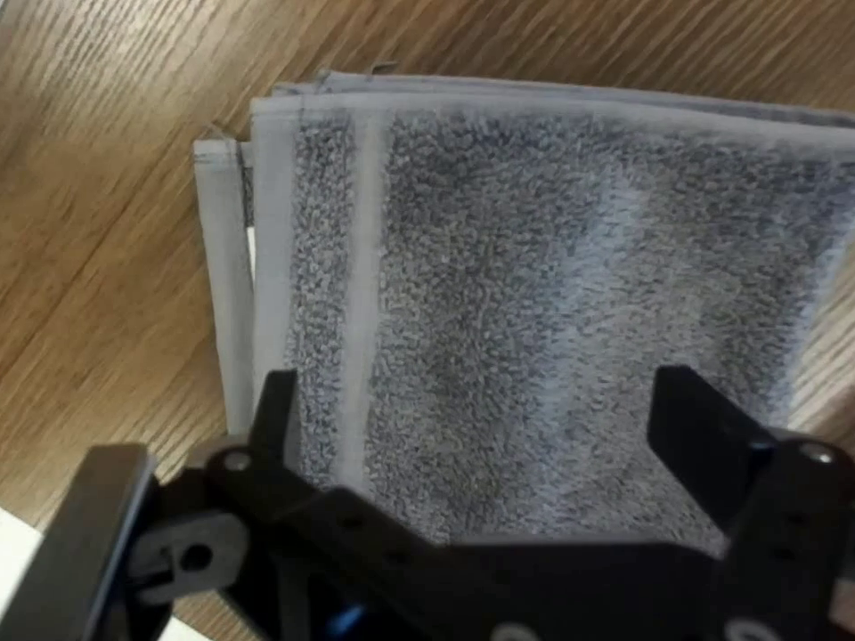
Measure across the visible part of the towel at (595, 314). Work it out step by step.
Physical size: about 16.2 cm
Endpoints: (255, 301), (808, 323)
Size in the image = sqrt((808 - 255)^2 + (323 - 301)^2) = 553 px
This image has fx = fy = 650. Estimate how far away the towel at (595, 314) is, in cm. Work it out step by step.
Depth = focal length * physical size / size in the image = 650 * 16.2 / 553 = 19.0 cm
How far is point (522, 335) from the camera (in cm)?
19.9
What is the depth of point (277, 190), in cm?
19.5
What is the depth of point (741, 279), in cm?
18.2
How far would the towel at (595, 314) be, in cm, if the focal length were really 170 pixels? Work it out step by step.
Depth = focal length * physical size / size in the image = 170 * 16.2 / 553 = 5.0 cm
